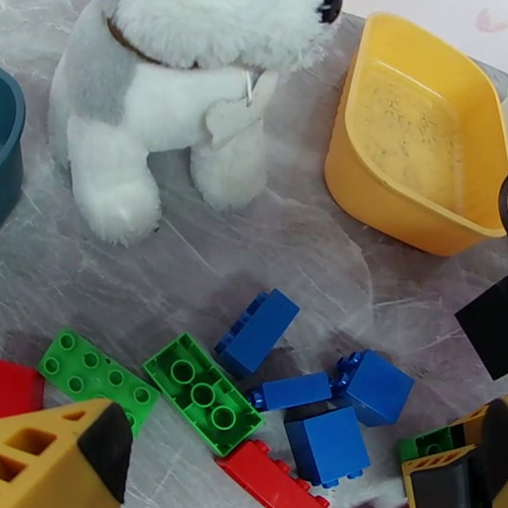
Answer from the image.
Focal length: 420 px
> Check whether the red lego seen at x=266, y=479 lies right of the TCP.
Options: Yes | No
No
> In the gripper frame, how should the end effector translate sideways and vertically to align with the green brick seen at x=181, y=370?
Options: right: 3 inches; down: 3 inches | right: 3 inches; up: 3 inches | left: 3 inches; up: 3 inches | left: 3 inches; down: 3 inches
left: 3 inches; down: 3 inches
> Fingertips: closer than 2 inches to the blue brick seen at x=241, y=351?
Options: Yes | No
No
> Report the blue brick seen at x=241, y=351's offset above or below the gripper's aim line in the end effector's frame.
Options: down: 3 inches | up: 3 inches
down: 3 inches
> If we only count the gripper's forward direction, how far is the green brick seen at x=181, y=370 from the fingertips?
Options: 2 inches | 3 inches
3 inches
